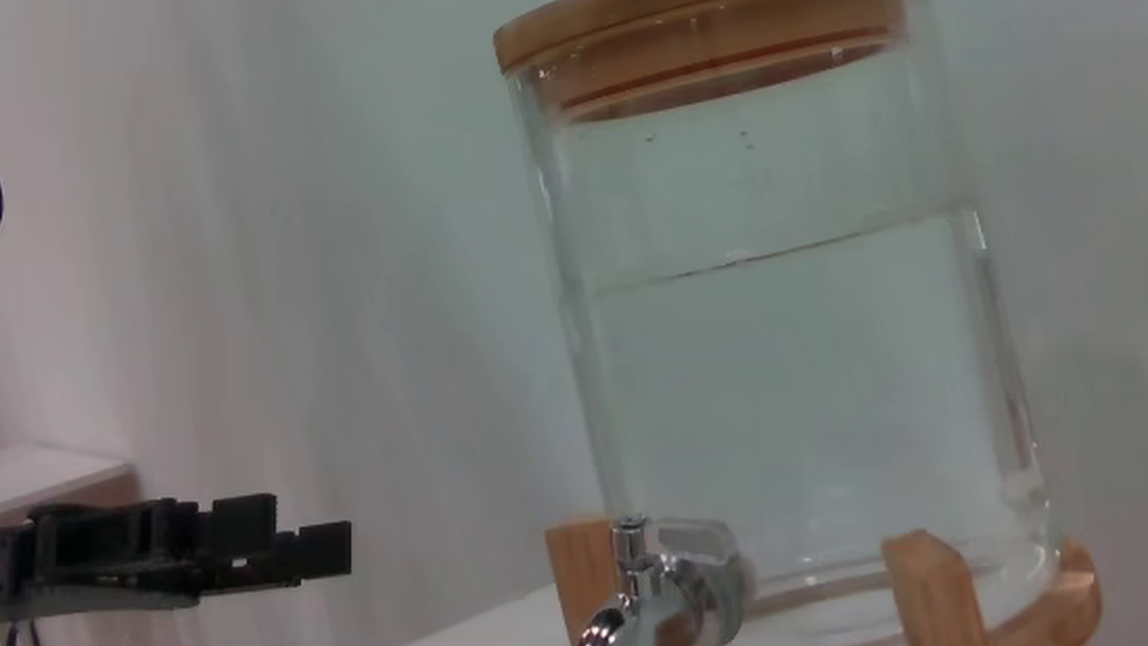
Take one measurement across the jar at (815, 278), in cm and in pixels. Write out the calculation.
True span ≈ 13.8 cm
Opposite edges: (568, 334), (984, 241)
Span in pixels = √((984 − 568)² + (334 − 241)²) = 426 px
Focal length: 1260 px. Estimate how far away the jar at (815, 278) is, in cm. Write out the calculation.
Depth = focal length × true span ÷ span in pixels = 1260 × 13.8 ÷ 426 = 40.8 cm
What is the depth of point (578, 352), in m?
0.415
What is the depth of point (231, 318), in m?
1.224
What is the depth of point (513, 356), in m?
0.890
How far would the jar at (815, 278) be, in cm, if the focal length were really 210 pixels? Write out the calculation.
Depth = focal length × true span ÷ span in pixels = 210 × 13.8 ÷ 426 = 6.8 cm
